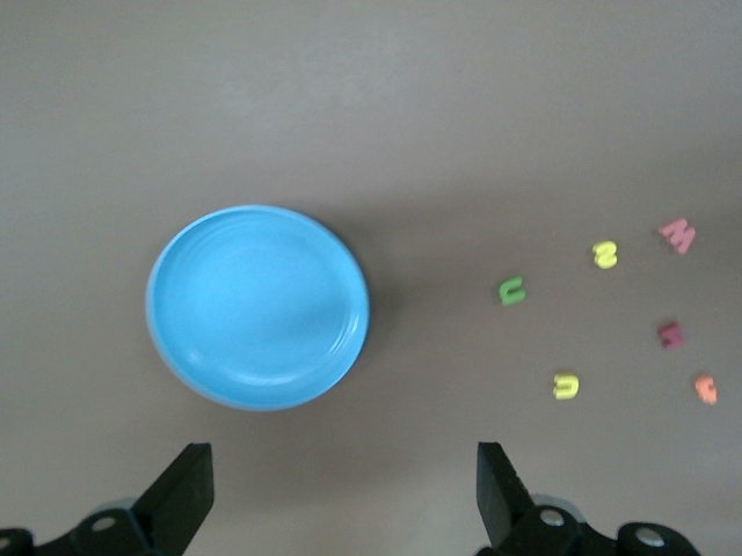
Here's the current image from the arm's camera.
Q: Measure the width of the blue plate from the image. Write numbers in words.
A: twenty centimetres
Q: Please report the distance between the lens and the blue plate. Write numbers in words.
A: forty-two centimetres
